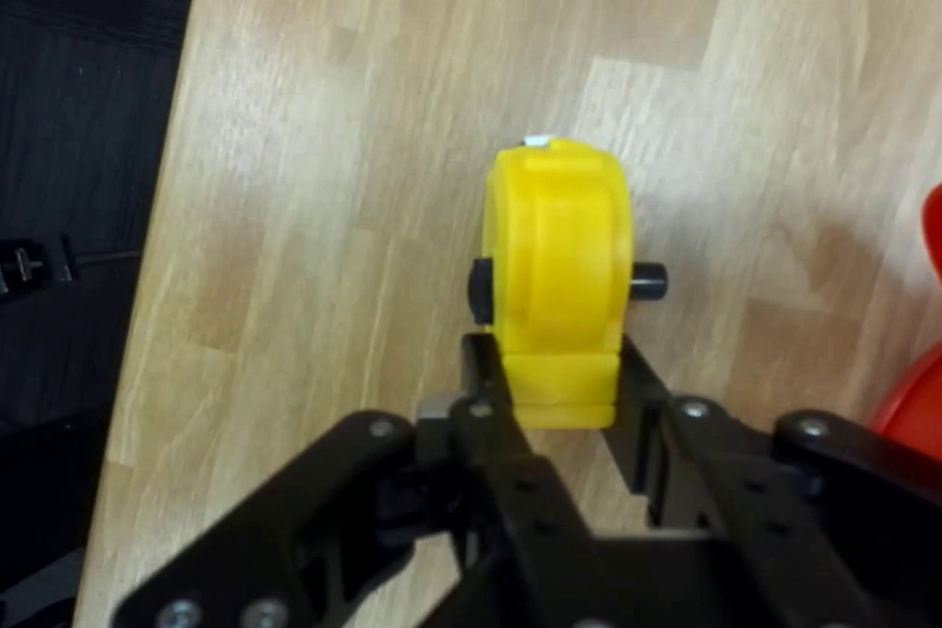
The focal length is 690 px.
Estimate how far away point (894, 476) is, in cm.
10.6
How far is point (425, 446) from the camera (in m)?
0.124
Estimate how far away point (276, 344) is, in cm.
20.8
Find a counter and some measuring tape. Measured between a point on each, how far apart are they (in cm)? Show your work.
Counter: at (277, 146), depth ≈ 20.4 cm
Measuring tape: at (560, 249), depth ≈ 14.4 cm
Gap across the image ≈ 8.0 cm
Depth gap = 20.4 - 14.4 = 6.0 cm
Straight-line distance = √(gap across the image² + depth gap²) = √(8.0² + 6.0²) = 10.0 cm
